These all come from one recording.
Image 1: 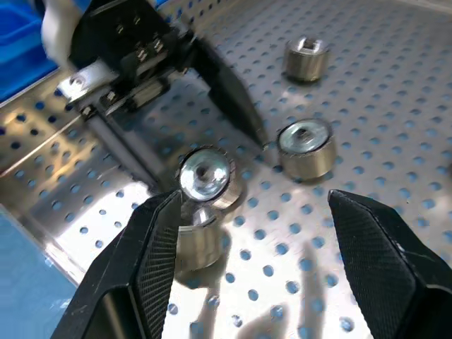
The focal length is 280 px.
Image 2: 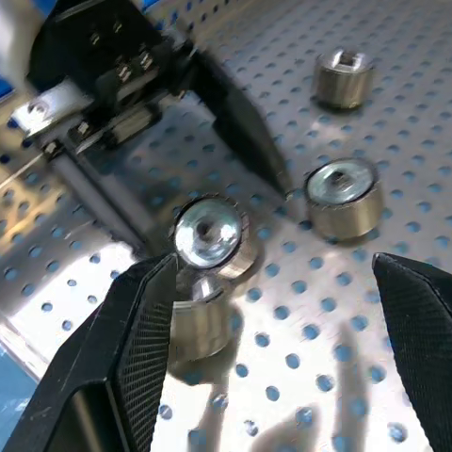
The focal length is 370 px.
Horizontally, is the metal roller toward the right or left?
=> right
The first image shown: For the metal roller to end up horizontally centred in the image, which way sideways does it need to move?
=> left
